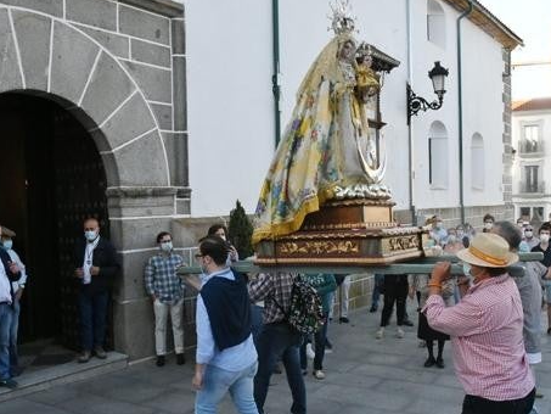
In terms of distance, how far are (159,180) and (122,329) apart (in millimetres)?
1700

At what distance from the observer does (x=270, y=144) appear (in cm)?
838

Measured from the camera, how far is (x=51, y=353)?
6.97 meters

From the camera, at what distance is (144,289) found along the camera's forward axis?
666 centimetres

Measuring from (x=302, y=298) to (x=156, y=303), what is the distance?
2682 millimetres

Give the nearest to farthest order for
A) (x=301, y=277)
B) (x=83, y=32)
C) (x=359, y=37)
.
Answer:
(x=301, y=277) < (x=83, y=32) < (x=359, y=37)

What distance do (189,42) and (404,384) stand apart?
4577mm

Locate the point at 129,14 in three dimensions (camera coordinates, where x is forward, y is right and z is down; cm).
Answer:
(649, -159, -210)

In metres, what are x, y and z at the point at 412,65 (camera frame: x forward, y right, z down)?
(12.20, 2.86, -2.95)

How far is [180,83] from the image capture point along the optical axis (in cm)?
697

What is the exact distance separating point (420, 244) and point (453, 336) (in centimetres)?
67

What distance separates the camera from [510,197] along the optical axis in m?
17.9

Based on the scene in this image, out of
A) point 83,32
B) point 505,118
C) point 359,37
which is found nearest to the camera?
point 83,32

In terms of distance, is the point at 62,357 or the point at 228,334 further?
the point at 62,357

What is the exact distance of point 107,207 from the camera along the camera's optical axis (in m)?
6.58

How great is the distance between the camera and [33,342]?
7508mm

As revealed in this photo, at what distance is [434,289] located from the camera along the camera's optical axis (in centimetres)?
287

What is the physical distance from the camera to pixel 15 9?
545 centimetres

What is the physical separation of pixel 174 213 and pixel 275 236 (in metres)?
3.84

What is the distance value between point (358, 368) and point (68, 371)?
306cm

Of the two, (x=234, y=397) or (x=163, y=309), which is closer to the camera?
(x=234, y=397)

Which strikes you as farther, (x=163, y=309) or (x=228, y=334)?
(x=163, y=309)

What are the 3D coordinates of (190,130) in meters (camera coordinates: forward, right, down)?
(7.13, -1.02, -0.91)
